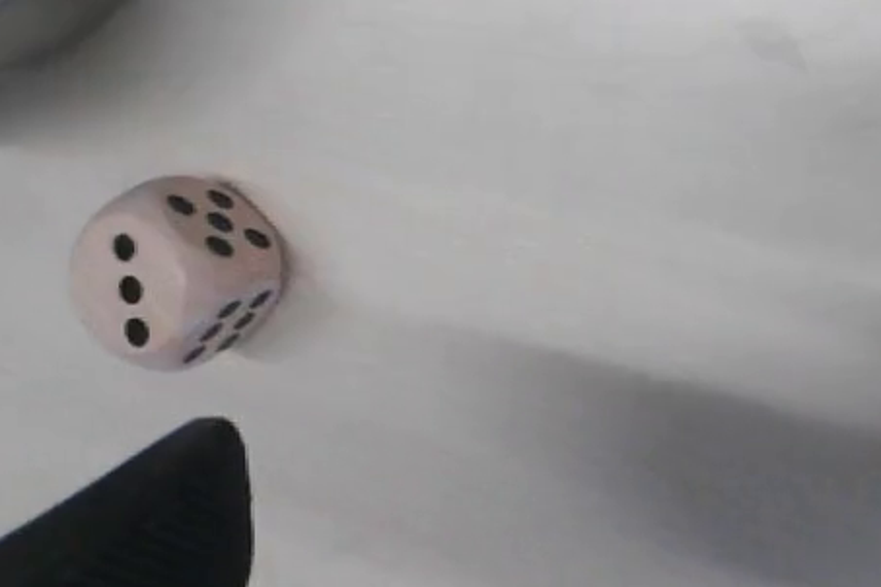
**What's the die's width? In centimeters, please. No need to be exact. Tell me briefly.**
roughly 4 cm

